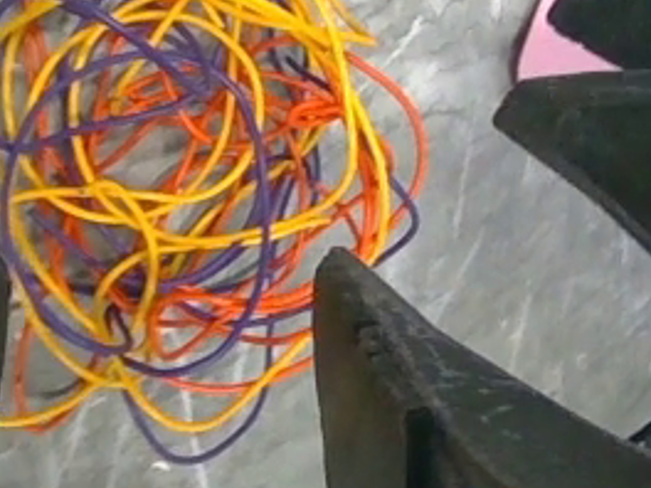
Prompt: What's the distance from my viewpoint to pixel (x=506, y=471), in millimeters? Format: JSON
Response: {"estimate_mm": 75}

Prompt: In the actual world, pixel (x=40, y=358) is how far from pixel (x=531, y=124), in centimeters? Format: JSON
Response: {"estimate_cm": 12.7}

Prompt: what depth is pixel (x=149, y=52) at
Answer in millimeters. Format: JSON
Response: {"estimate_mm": 231}

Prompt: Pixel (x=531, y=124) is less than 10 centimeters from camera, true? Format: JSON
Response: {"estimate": false}

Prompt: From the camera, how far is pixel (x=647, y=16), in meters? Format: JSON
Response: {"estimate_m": 0.262}

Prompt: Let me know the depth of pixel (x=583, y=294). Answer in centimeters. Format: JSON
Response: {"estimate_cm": 41.7}

